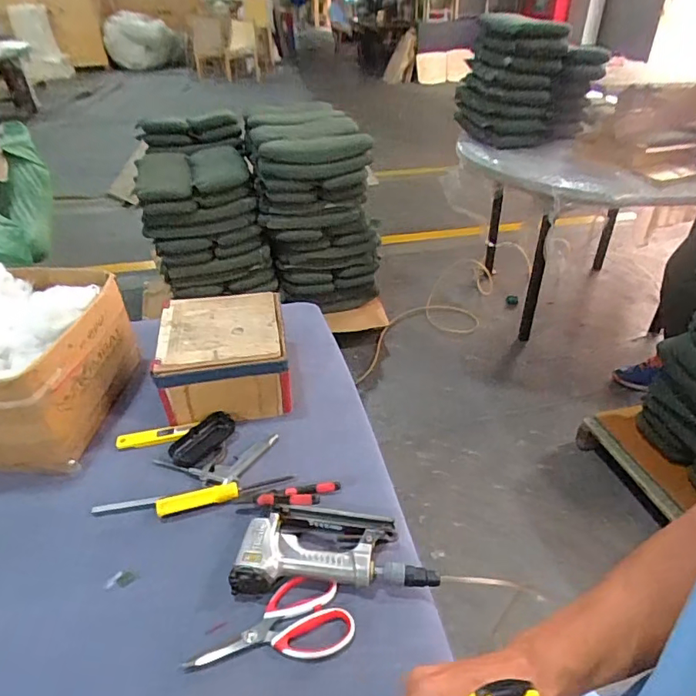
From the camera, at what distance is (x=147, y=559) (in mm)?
681

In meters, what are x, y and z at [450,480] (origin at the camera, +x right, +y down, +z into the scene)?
(0.348, 0.450, 1.710)

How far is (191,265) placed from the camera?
6.661ft

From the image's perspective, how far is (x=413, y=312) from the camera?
2.565 m

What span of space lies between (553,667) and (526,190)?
169.2 centimetres

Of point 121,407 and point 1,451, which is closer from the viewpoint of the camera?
point 1,451

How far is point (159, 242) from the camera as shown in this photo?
197.5 cm

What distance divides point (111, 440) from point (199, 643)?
0.395m

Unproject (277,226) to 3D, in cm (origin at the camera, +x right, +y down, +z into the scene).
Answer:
(-29.4, -50.6, 210.4)

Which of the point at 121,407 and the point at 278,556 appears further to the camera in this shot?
the point at 121,407

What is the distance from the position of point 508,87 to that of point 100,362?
141.6 centimetres

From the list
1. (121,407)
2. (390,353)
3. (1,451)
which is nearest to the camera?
(1,451)

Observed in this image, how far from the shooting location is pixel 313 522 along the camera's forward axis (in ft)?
2.314

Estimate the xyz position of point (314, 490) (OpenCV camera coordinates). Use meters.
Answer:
(-0.051, 0.216, 0.762)

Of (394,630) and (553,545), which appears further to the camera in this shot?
(553,545)

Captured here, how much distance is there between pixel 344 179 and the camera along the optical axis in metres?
1.965

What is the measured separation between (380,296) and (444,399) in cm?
70.0

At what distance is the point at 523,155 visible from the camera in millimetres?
1817

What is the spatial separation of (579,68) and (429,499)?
1525mm

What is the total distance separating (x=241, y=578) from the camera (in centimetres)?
60.8

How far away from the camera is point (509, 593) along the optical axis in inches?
54.89

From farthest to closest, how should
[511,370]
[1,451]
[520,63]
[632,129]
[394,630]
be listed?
[511,370] > [632,129] > [520,63] > [1,451] > [394,630]

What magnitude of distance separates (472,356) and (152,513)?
169.4 centimetres
